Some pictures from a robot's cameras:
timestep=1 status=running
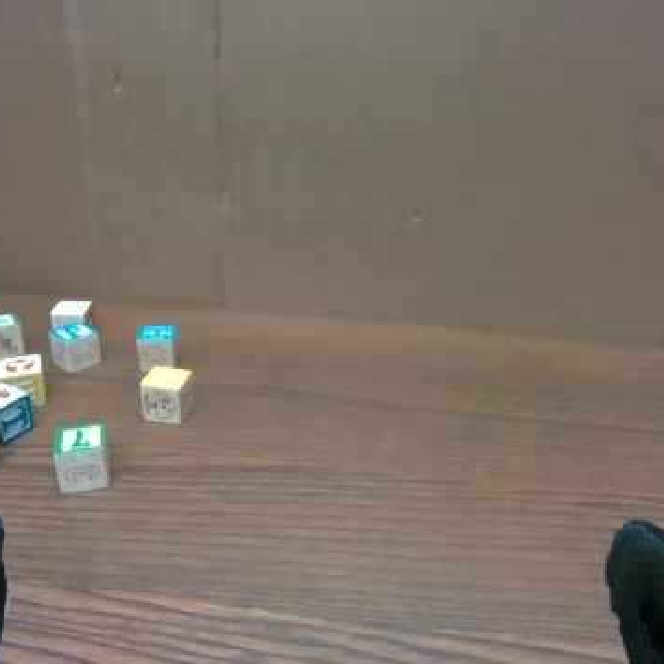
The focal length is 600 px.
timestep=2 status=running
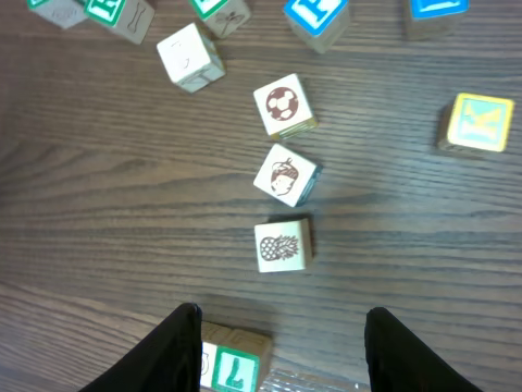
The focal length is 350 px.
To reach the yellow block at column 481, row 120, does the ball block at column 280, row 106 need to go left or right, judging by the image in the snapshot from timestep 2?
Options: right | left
right
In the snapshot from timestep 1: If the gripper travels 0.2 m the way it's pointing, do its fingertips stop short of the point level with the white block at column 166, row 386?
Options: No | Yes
Yes
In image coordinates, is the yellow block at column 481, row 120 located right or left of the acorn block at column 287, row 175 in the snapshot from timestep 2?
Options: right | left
right
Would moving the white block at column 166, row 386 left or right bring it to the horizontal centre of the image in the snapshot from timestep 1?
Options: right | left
right
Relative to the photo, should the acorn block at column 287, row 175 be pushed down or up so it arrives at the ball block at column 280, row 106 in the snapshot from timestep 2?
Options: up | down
up
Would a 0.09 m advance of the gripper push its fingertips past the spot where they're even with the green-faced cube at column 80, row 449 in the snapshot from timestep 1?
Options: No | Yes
No
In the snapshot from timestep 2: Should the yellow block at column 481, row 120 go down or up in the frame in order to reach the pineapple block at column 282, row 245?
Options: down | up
down
